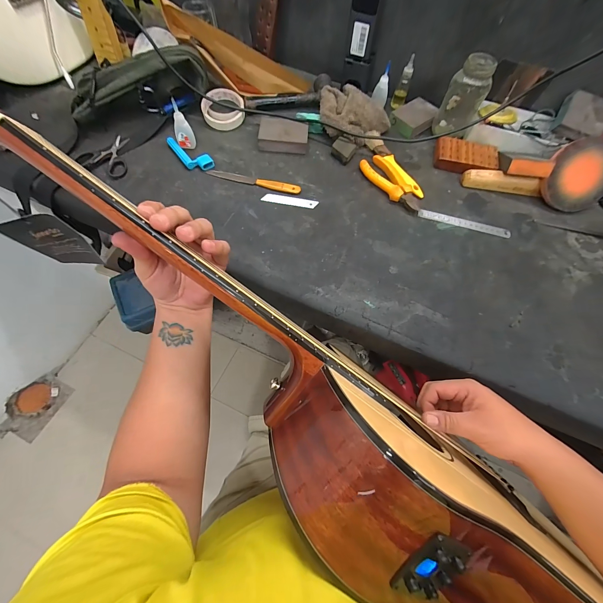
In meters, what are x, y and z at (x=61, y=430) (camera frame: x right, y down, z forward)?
(-0.920, 0.495, 1.048)

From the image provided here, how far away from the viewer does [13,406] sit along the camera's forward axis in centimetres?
101.5

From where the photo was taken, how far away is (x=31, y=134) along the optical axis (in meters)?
0.24

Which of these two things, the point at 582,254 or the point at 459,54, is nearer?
the point at 582,254

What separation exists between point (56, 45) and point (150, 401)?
768 millimetres

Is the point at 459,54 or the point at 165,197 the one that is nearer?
the point at 165,197

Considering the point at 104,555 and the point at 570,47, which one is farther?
the point at 570,47

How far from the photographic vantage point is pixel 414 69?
1.922ft

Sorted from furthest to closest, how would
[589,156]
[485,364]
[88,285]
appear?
[88,285], [589,156], [485,364]

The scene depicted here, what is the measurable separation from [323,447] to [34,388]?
1.34 m

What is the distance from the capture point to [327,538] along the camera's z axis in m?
0.20

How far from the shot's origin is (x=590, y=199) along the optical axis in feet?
1.71

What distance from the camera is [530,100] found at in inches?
21.76

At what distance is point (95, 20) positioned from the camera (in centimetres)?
56.9

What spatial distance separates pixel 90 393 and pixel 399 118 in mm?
1441

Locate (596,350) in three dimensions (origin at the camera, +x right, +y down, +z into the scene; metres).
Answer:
(0.443, 0.074, 0.411)

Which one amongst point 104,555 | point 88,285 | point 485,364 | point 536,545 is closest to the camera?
point 104,555

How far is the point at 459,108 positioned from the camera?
0.55 m

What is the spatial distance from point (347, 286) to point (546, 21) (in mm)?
581

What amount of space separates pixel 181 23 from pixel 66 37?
10.62 inches

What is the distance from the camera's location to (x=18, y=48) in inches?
20.62

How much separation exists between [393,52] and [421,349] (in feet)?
2.04

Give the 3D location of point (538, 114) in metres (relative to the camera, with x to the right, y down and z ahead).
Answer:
(0.491, -0.389, 0.567)
